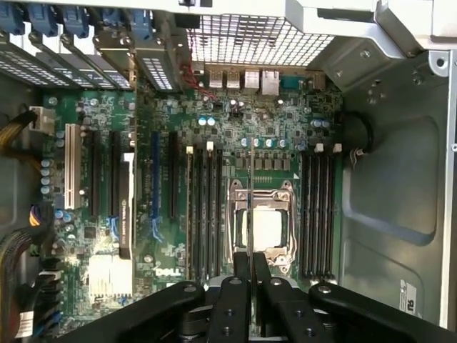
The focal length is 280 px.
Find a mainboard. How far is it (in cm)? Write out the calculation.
Position in the image: (153, 214)
Opposite edges: (55, 213), (341, 188)
Size in the image = √((341 − 55)² + (213 − 188)²) = 287 px
Actual size ≈ 30.6 cm
Distance = focal length × actual size ÷ size in the image = 280 × 30.6 ÷ 287 = 29.9 cm
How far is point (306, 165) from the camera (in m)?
0.308
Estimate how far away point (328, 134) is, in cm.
31.2
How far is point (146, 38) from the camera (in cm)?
18.4
